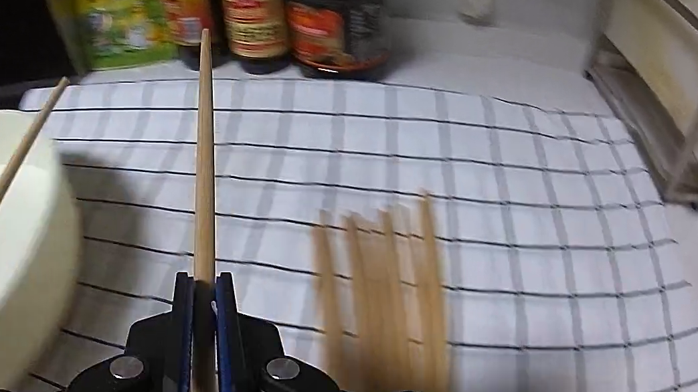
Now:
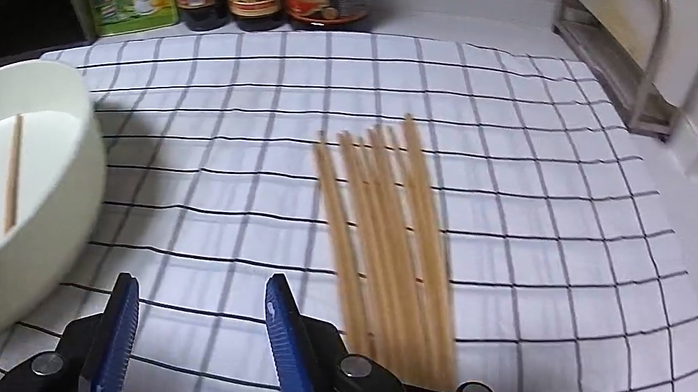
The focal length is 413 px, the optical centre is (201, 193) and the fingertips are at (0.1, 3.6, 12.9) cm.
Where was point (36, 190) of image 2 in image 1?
[5, 265]
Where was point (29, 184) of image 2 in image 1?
out of view
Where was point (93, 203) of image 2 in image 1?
[63, 287]
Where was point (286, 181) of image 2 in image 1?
[280, 275]
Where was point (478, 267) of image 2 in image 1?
[483, 372]
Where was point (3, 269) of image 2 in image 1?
out of view
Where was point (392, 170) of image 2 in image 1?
[404, 264]
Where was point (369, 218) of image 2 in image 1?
[373, 330]
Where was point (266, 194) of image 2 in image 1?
[257, 291]
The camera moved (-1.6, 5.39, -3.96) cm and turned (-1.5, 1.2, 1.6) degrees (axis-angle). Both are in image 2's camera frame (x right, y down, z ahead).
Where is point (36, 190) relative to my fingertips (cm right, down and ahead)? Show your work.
In image 1: (5, 265)
Lens distortion: too large to triangulate
Estimated depth ≈ 32.3 cm
Right of the camera ≈ -13.7 cm
Down from the camera ≈ -0.2 cm
Offset = (right, down, depth) − fingertips = (-13.7, -0.2, 32.3) − (0.1, 3.6, 12.9) = (-13.8, -3.8, 19.4) cm
Between the fingers? no
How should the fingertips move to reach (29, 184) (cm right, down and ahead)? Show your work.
In image 1: out of view, so can't triangulate
Estimated depth ≈ 33.1 cm
Right of the camera ≈ -14.7 cm
Down from the camera ≈ -0.7 cm
Offset = (right, down, depth) − fingertips = (-14.7, -0.7, 33.1) − (0.1, 3.6, 12.9) = (-14.8, -4.3, 20.2) cm
Between the fingers? no
